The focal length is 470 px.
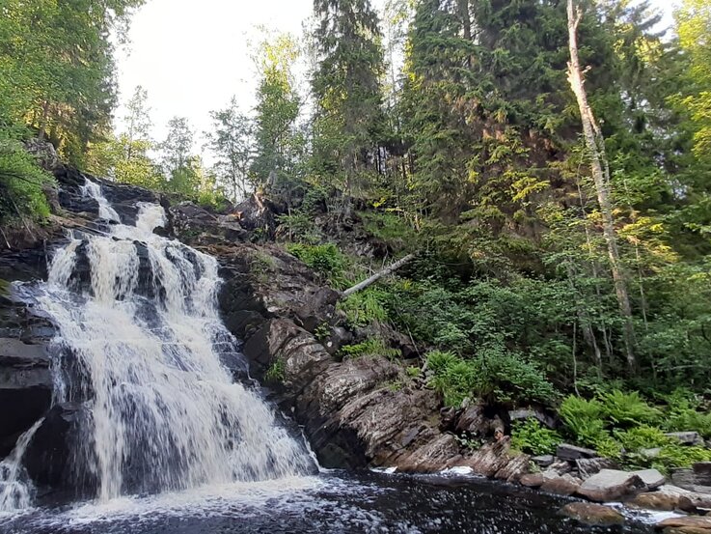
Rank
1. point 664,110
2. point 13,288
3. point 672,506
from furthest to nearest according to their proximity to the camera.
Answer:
point 664,110 → point 13,288 → point 672,506

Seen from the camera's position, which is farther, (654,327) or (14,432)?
(654,327)

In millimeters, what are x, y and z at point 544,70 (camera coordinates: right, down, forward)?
(6414, -6873, 17570)

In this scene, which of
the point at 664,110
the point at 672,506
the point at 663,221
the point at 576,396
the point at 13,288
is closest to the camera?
the point at 672,506

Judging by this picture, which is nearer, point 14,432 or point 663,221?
point 14,432

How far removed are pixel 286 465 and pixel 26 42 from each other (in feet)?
56.6

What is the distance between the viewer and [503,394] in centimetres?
1072

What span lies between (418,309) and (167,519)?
991cm

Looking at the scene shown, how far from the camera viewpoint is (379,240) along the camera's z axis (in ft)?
68.9

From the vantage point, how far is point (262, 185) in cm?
2407

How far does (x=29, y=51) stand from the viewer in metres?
15.8

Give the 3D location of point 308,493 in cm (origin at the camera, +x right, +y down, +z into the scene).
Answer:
(-81, 367, 756)

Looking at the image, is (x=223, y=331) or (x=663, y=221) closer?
(x=223, y=331)

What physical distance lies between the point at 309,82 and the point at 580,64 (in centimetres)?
1211

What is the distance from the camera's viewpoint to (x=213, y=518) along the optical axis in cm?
626

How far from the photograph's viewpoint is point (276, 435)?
9544mm

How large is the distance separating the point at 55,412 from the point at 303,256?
10.9 metres

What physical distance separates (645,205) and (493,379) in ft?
32.2

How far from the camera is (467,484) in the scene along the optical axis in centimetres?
834

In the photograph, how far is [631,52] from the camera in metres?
18.7

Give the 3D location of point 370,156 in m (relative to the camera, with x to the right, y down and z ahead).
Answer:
(0.58, -5.26, 22.78)

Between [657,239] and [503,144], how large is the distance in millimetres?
5629

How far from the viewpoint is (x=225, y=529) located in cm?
583
